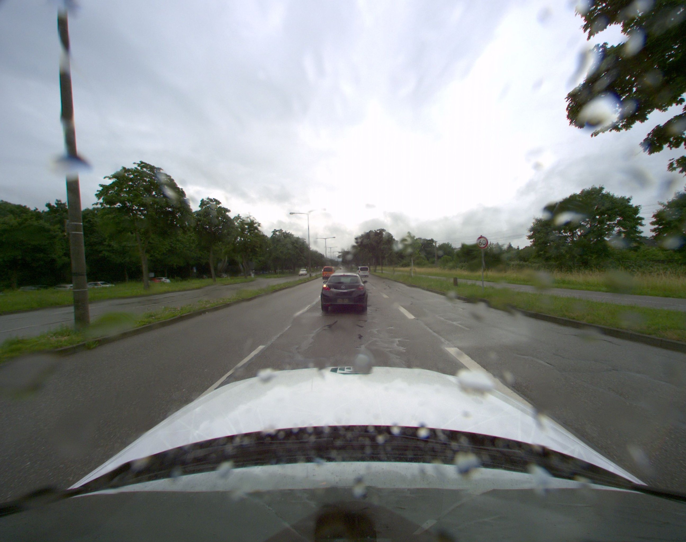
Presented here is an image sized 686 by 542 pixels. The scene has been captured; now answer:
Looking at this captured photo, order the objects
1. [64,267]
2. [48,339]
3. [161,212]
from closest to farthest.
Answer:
[48,339]
[161,212]
[64,267]

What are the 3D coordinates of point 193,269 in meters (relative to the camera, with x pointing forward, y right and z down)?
(63.92, -38.54, -0.14)

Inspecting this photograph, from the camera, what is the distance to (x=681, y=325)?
5502mm

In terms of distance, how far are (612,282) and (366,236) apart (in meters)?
51.7

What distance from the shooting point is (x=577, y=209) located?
30571mm

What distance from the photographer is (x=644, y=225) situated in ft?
99.2

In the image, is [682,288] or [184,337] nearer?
[184,337]

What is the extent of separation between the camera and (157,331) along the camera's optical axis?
21.5 feet

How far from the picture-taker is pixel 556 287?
14.7 metres

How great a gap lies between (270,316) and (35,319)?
9.48 metres

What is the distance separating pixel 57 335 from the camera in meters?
5.22

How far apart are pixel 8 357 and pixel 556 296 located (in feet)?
50.3

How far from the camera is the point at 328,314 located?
27.6 ft

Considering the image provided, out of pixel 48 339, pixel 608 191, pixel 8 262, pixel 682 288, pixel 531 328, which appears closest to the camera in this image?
pixel 48 339

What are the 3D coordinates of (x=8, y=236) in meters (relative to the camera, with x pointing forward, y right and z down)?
(26.80, -35.47, -3.42)

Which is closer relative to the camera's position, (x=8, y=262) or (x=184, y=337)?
(x=184, y=337)

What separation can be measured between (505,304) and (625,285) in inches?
326

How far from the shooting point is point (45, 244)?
29014 millimetres

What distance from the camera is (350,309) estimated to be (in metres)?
8.41

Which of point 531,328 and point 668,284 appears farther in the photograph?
point 668,284

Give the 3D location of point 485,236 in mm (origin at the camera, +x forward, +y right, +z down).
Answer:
(12156, 6529, -1549)

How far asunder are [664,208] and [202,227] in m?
53.2

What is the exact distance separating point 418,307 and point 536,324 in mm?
4074
